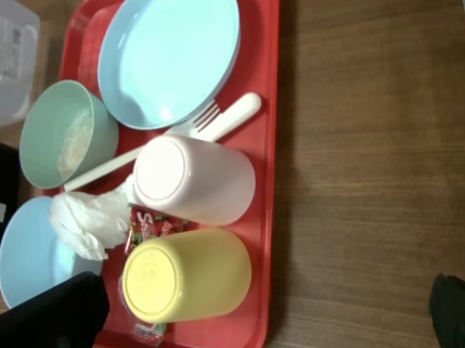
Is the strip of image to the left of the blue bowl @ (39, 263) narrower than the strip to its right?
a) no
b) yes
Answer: b) yes
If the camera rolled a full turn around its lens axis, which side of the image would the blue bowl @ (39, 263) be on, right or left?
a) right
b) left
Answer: b) left
